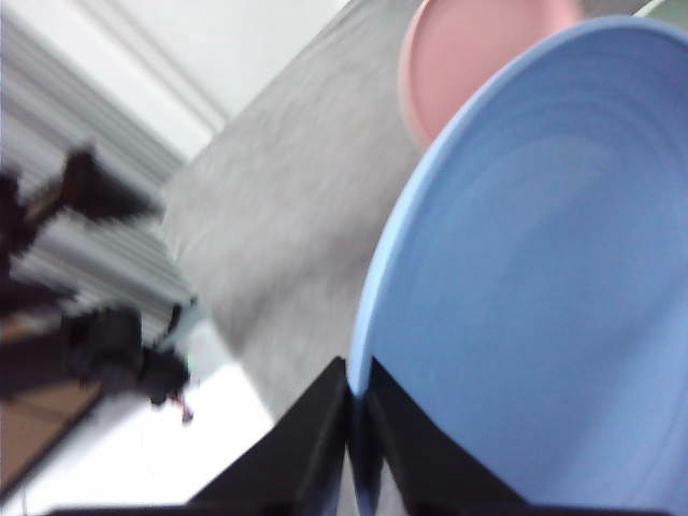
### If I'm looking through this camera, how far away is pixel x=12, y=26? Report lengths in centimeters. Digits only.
114.7

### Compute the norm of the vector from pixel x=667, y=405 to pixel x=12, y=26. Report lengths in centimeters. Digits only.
146.7

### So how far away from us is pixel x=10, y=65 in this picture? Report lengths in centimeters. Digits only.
118.1

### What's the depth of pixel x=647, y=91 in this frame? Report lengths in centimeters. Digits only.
16.9

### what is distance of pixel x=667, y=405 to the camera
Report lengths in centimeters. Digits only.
20.7

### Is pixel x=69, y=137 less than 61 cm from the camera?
no

